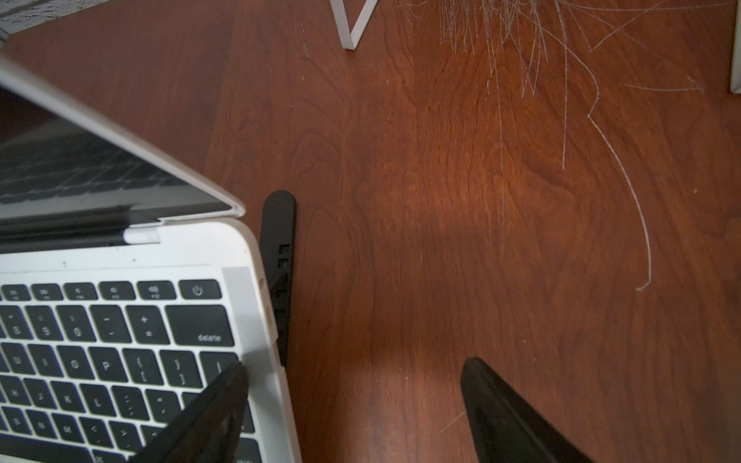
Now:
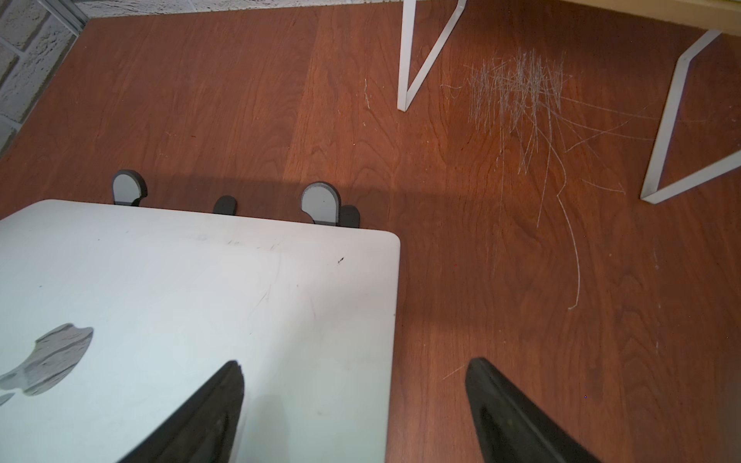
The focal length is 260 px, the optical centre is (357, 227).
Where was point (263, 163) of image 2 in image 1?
[182, 153]
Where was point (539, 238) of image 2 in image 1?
[569, 185]
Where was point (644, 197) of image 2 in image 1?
[736, 89]
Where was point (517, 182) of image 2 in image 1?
[523, 108]
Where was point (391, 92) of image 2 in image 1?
[334, 31]
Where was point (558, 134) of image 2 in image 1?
[576, 29]
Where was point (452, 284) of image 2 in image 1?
[440, 276]
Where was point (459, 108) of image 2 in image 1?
[426, 28]
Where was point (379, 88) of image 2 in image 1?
[319, 29]
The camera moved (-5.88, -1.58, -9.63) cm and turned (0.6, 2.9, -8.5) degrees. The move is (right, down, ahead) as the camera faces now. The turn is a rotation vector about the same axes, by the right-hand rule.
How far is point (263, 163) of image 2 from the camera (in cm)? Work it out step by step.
Same point in image 1: (182, 153)
Lens distortion: small
With the camera's turn undone = (182, 153) rotated by (-0.6, -2.9, 8.5) degrees = (176, 127)
Shift in x = 176 - 263 = -87 px
Pixels from centre = 176 - 357 = -181 px
Depth = (focal length × move right - pixels from centre × move ahead) / shift = (260 × (-5.88) - (-181) × (-9.63)) / (-87) = (-1528.8 - 1743.03) / (-87) = -3271.83 / (-87) = 37.6 cm
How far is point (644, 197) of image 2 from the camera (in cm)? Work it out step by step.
Same point in image 1: (736, 89)
Lens distortion: small, but non-square pixels can throw off triangulation
Depth ≈ 27.9 cm
